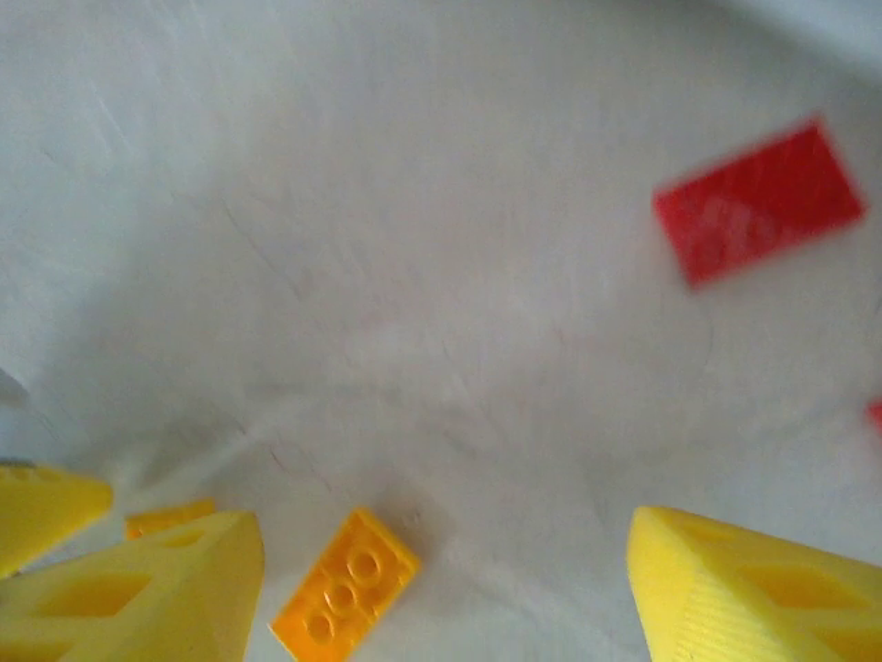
Question: Which way must you shift to be aligned with the red lego seen at (x=786, y=192): left or right? Format: JSON
Answer: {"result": "right"}

Question: Do the fingers need to come up or go down in the wrist cam's view to aim at the red lego seen at (x=786, y=192)? Format: JSON
Answer: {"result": "up"}

Question: how far forward along the approach axis is the red lego seen at (x=786, y=192) relative to the finger tips
Report lengths in inches. No need to be exact. Format: JSON
Answer: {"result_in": 3}

